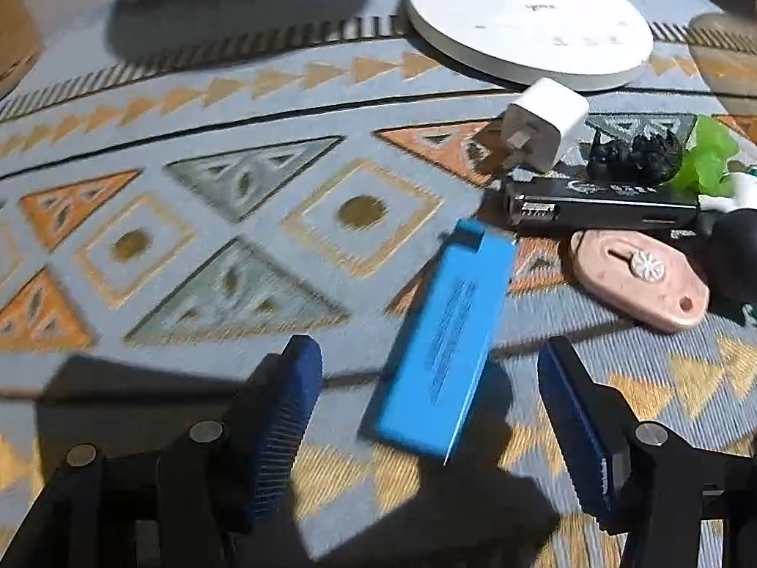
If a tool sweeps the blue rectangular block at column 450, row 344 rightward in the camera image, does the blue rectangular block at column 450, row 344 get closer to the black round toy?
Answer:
yes
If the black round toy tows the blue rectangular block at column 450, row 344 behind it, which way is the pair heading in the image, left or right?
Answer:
right
